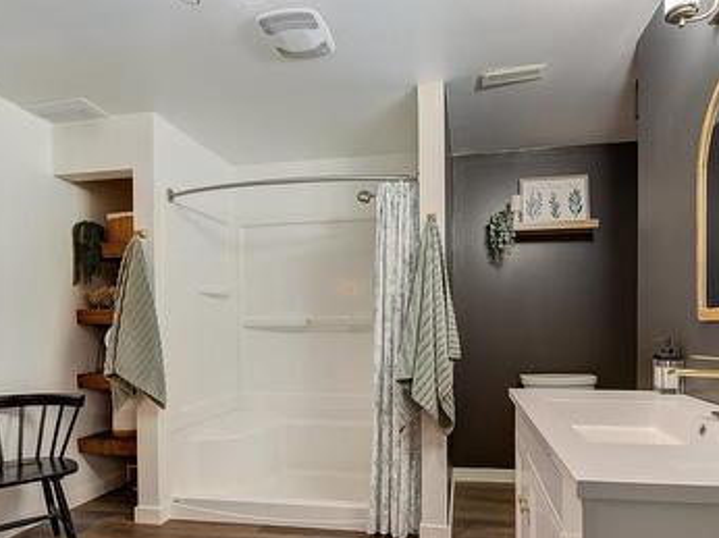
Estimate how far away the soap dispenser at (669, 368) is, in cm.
160.1
